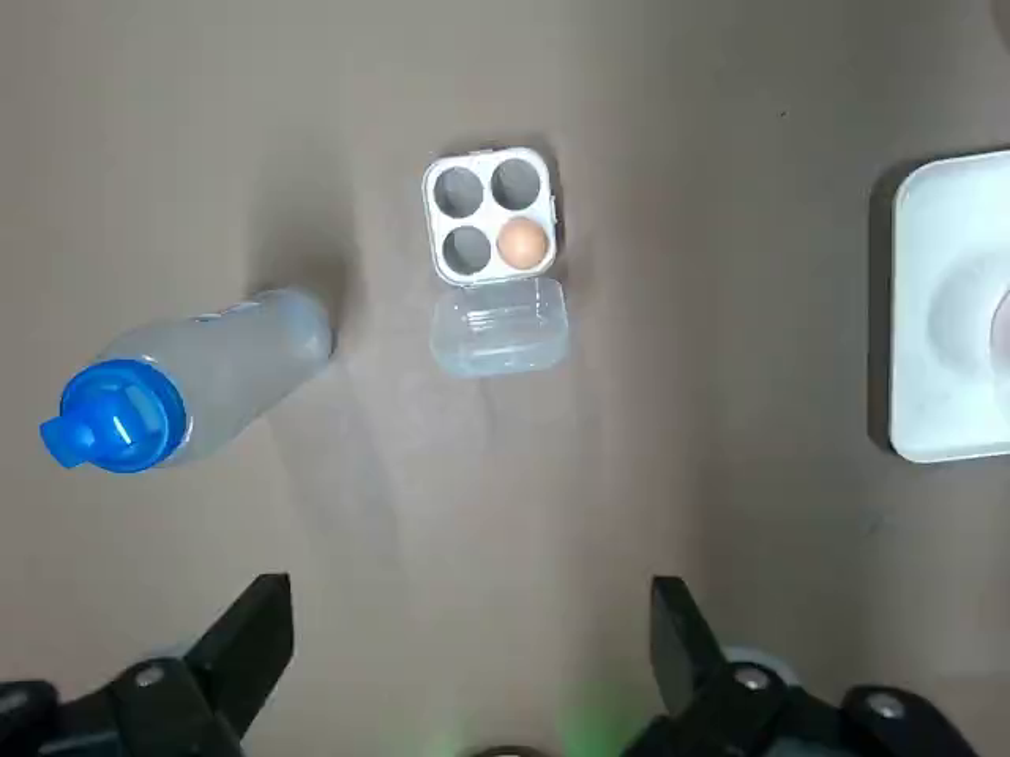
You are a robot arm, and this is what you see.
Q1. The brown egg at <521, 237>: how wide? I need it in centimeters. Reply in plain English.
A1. The breadth of the brown egg at <521, 237> is about 3.9 centimeters.

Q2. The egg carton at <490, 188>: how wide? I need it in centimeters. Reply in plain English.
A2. The breadth of the egg carton at <490, 188> is about 10.3 centimeters.

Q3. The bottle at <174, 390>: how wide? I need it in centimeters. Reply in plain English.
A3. The breadth of the bottle at <174, 390> is about 8.3 centimeters.

